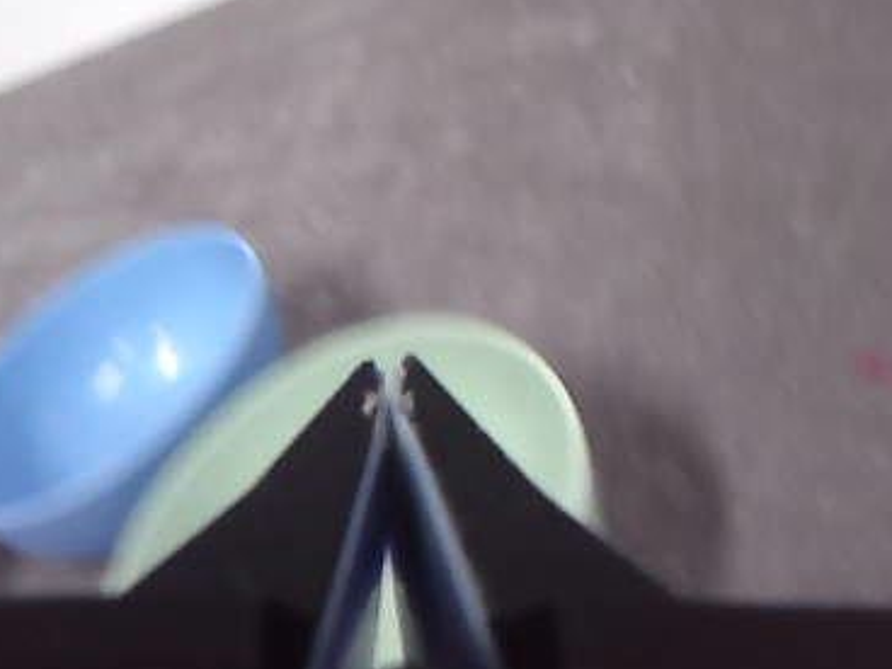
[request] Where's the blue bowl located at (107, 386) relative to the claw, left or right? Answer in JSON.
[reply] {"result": "left"}
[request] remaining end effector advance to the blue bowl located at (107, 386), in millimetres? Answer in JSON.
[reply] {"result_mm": 282}
